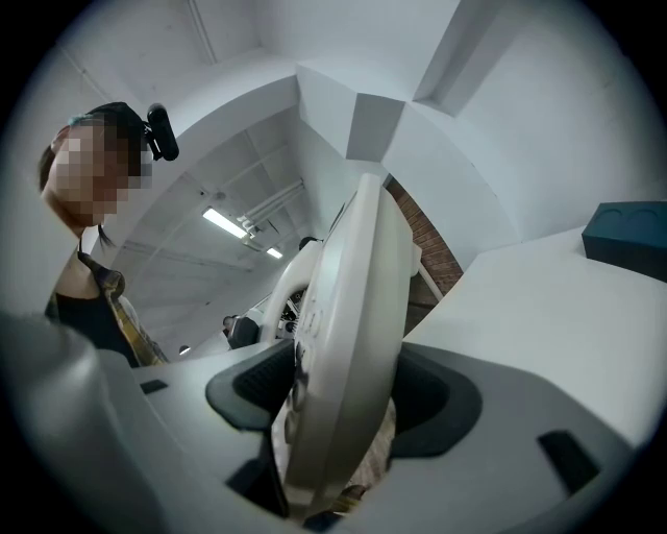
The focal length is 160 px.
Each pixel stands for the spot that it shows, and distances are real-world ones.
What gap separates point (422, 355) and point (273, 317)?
145 mm

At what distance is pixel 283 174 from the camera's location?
256.1 centimetres

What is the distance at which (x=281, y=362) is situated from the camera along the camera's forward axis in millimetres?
94

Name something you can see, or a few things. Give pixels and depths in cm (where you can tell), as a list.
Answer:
- table (542, 314)
- box (625, 239)
- telephone (349, 345): 7.5 cm

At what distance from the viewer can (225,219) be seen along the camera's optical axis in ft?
7.417

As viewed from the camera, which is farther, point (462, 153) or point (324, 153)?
point (324, 153)

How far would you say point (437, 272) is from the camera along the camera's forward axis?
51.38 inches

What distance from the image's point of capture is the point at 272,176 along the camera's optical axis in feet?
8.075

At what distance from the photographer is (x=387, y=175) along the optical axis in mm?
945

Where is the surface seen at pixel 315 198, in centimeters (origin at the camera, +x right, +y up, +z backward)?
(-31.8, 115.8, -265.9)

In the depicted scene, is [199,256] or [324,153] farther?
[199,256]

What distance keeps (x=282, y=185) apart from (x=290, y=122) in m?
1.394

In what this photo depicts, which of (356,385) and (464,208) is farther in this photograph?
(464,208)

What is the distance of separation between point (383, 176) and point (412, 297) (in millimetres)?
1660

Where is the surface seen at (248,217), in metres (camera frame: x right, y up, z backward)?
(-1.488, 0.827, -2.533)

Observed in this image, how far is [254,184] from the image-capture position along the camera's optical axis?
2412mm

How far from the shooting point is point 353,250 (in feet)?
0.302

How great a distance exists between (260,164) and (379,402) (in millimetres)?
2834
